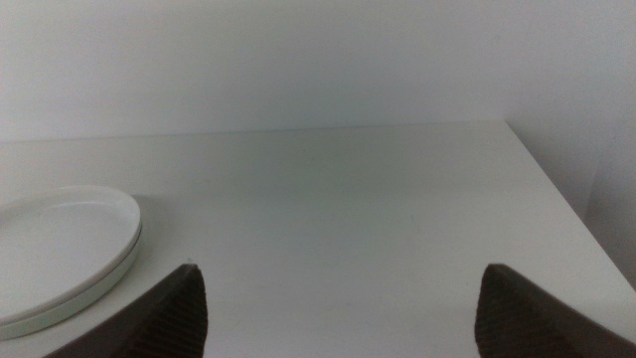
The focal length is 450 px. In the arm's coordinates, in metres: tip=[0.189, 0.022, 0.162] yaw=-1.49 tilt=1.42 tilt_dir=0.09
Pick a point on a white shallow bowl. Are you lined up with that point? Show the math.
White shallow bowl: at (70, 227)
Going straight down, the gripper lands: below the image
Offset right in the image ≈ -0.260 m
Offset up in the image ≈ 0.277 m
Image right, in the arm's axes = (cos(yaw), sin(yaw)) = (cos(-1.49), sin(-1.49)) = (0.081, -0.997)
Image up, in the arm's axes = (-sin(yaw), cos(yaw)) = (0.997, 0.081)
Move = offset right · image right + offset up · image up = -0.260 · (0.081, -0.997) + 0.277 · (0.997, 0.081) = (0.255, 0.282) m
New position = tip + move = (0.189, 0.022) + (0.255, 0.282) = (0.444, 0.304) m
Distance to move = √(0.255² + 0.282²) = 0.380 m
Lined up (within 0.02 m)? 0.380 ≥ 0.02, so no
